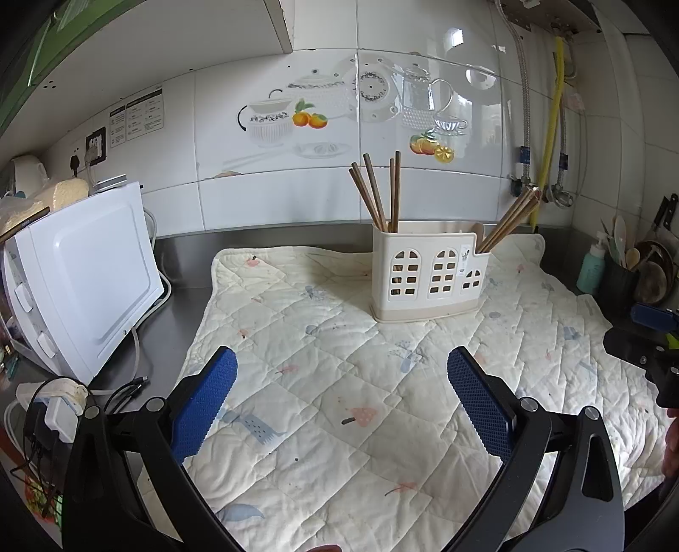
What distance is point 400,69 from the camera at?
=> Roughly 38.7 cm from the viewpoint.
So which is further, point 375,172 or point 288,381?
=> It's point 375,172.
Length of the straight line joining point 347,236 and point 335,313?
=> I'd say 16.4 cm.
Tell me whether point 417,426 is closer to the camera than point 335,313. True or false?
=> True
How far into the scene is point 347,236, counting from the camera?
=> About 50.9 cm from the camera.
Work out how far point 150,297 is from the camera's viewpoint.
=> Roughly 41.6 cm from the viewpoint.
